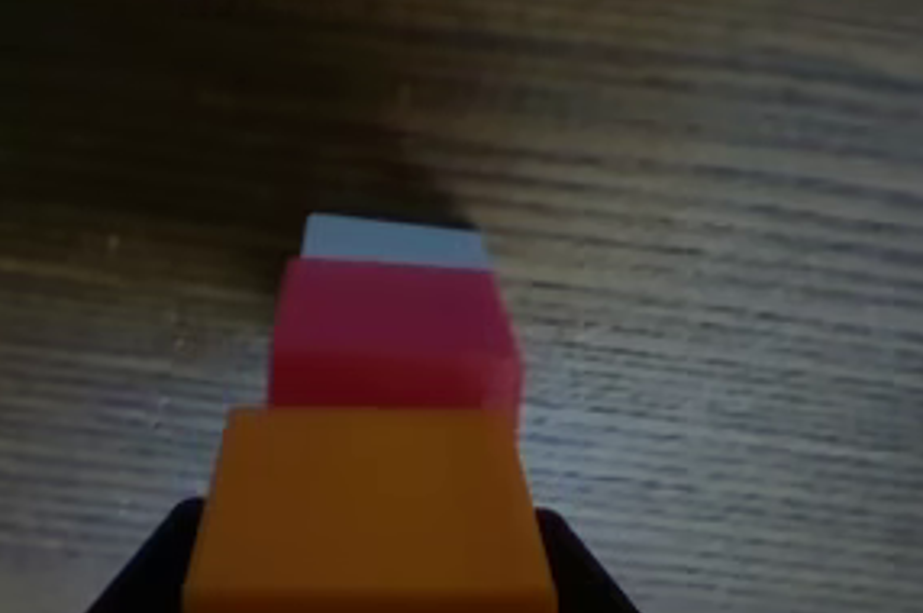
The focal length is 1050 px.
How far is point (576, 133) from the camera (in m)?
0.15
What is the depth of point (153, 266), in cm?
15.7
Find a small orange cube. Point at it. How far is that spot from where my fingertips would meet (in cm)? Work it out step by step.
Where the fingertips would meet: pixel (357, 573), depth ≈ 9.6 cm
Small orange cube: pixel (366, 585), depth ≈ 7.5 cm
Ahead = object depth − fingertip depth = 7.5 − 9.6 = -2.1 cm
Right of the fingertips ≈ 0.1 cm
Down from the fingertips ≈ -0.7 cm
Total distance = √(ahead² + right² + down²) = √((-2.1)² + 0.1² + (-0.7)²) = 2.2 cm
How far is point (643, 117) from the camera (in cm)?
15.1
